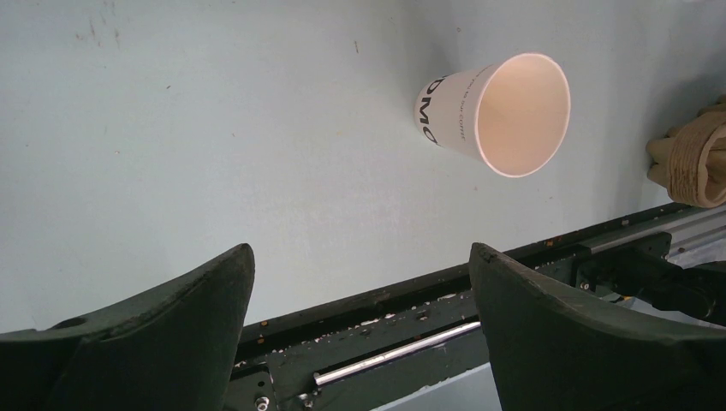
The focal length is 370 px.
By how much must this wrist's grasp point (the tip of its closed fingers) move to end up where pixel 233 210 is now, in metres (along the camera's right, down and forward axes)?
(-0.110, -0.015, 0.163)

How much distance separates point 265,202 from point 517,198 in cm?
28.8

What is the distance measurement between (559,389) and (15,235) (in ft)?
1.124

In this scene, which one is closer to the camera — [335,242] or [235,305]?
[235,305]

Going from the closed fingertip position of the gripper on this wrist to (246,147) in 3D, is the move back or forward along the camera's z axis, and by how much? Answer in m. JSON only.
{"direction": "forward", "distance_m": 0.153}

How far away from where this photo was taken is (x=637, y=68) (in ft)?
1.473

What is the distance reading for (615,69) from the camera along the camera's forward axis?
1.429 feet

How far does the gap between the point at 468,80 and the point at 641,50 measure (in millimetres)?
330

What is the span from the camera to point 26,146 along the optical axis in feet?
0.815

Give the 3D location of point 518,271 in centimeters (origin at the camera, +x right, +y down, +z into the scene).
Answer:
(4.5, 1.9, 10.7)

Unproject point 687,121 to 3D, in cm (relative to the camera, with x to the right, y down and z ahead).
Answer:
(45.6, -12.1, 51.4)

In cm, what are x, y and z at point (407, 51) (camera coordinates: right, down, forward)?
(3.8, -14.1, 33.2)

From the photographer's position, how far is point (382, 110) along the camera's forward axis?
339 millimetres

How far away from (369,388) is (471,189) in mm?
252

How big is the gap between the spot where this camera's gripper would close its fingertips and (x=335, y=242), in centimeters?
21.0

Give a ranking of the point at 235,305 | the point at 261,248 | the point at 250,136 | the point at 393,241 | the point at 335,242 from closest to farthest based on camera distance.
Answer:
1. the point at 235,305
2. the point at 250,136
3. the point at 261,248
4. the point at 335,242
5. the point at 393,241

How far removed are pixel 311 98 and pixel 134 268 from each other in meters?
0.200

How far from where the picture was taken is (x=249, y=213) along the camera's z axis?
0.318 m

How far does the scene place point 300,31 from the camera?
0.964 ft

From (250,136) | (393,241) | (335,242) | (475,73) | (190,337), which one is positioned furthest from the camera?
(393,241)

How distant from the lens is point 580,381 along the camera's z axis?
0.073 metres

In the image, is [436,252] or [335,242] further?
[436,252]

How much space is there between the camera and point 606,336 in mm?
64

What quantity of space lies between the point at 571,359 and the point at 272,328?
330 millimetres

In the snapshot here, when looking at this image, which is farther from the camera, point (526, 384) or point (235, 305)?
point (235, 305)

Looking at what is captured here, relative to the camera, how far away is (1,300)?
0.267 meters

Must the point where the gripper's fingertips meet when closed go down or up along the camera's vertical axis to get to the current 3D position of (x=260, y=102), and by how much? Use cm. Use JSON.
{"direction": "up", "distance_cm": 10.2}
